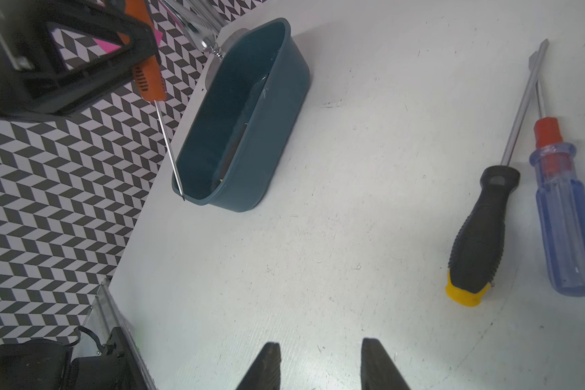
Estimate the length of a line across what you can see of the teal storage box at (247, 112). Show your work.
Real size ≈ 22.0 cm
Opposite edges: (208, 203), (288, 22)
Apparent size = √((288 - 208)² + (203 - 22)²) = 198 px
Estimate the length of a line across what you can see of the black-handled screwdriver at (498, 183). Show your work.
Real size ≈ 18.9 cm
Opposite edges: (459, 303), (547, 40)
Apparent size = √((547 - 459)² + (303 - 40)²) = 277 px
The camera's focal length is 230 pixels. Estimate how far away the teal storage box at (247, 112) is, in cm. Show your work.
Distance = focal length × real size / apparent size = 230 × 22.0 / 198 = 25.6 cm
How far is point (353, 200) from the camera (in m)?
0.224
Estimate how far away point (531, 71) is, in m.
0.170
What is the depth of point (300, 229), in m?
0.251
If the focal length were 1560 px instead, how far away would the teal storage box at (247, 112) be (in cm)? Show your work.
Distance = focal length × real size / apparent size = 1560 × 22.0 / 198 = 173.3 cm
